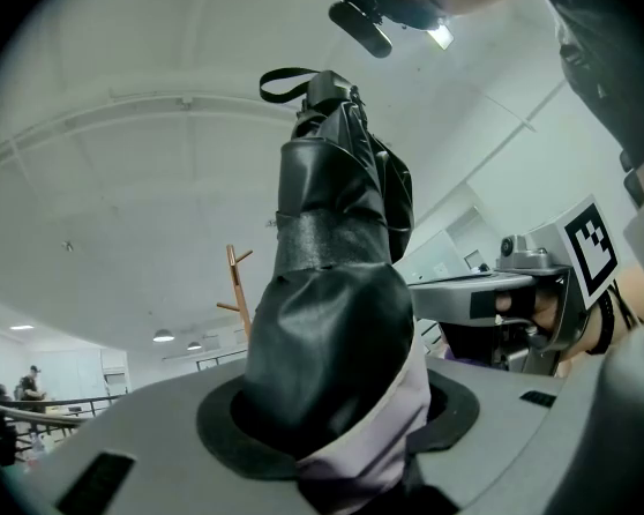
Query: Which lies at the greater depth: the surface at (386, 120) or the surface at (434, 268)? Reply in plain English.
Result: It's the surface at (434, 268).
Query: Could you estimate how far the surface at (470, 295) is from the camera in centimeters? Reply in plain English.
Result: 9 centimetres.
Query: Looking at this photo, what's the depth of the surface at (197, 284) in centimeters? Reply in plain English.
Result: Maybe 416 centimetres.
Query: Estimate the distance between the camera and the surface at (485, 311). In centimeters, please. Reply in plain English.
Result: 9 centimetres from the camera.
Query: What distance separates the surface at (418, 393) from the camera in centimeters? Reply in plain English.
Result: The depth is 6 centimetres.
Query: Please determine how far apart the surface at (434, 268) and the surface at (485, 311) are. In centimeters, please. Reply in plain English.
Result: They're about 469 centimetres apart.
